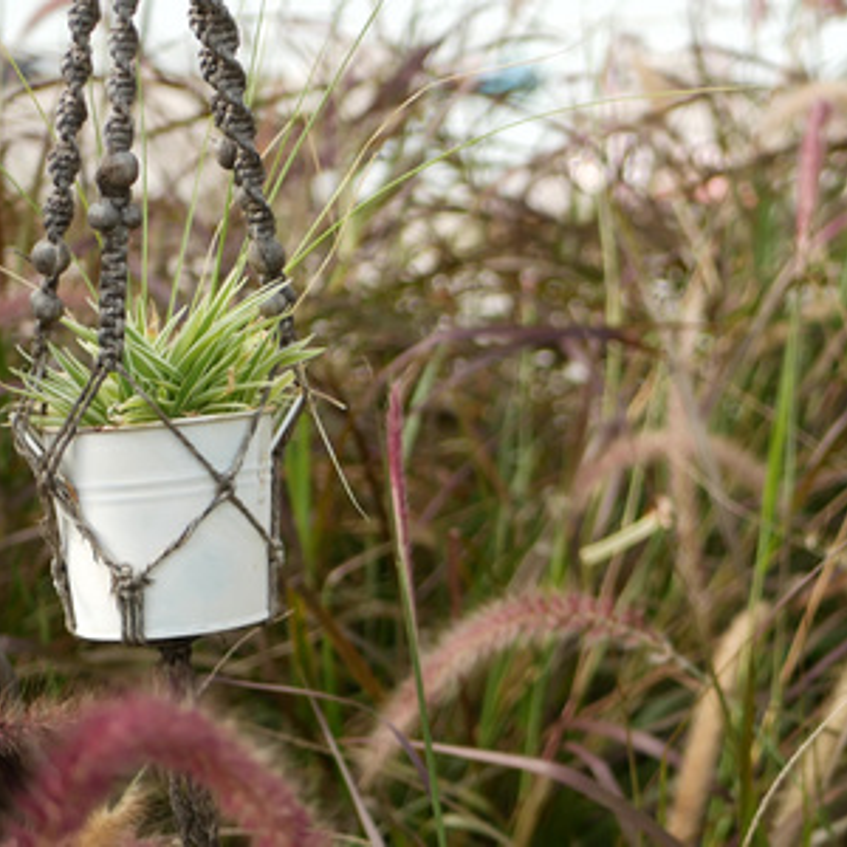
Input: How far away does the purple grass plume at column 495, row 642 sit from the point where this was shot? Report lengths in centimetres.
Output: 115.2 centimetres
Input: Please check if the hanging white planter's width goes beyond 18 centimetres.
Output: no
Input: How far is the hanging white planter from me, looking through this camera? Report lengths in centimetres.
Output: 103.8 centimetres
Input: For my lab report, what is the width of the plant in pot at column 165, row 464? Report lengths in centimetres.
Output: 12.2 centimetres
